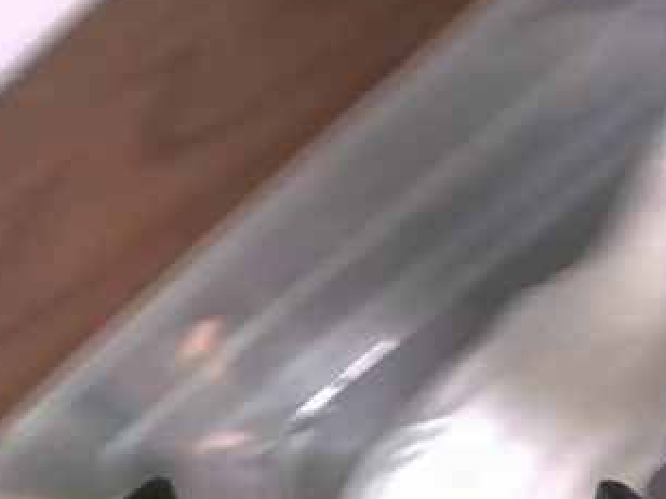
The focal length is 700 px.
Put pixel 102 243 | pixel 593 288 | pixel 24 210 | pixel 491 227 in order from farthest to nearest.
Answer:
pixel 24 210
pixel 102 243
pixel 491 227
pixel 593 288

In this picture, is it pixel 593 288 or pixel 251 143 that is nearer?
pixel 593 288

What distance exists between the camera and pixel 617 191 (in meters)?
0.208

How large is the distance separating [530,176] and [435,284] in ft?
0.153

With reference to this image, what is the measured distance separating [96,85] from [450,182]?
0.592 feet

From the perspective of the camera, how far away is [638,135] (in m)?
0.210

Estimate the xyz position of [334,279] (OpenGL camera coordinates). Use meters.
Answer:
(0.001, -0.011, -0.248)

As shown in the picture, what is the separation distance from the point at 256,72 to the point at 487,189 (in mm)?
116

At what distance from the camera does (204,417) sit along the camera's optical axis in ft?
0.838

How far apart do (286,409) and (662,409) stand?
0.398 feet

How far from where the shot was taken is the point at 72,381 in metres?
0.290

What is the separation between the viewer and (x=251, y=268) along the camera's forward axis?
0.873 feet

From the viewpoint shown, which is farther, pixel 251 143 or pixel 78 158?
pixel 78 158

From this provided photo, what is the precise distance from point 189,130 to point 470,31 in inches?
4.81

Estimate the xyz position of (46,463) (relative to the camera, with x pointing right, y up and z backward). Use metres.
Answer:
(-0.113, -0.085, -0.281)

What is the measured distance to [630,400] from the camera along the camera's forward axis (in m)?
0.184

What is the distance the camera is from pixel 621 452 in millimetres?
182

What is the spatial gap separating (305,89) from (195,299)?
93mm

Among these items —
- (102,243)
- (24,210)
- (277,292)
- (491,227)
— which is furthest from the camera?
(24,210)

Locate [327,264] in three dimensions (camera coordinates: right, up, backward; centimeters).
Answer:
(-0.1, -0.6, -25.1)

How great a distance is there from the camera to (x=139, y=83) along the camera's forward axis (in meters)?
0.319

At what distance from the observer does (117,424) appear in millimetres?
272

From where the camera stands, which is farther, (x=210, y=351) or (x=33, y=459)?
(x=33, y=459)
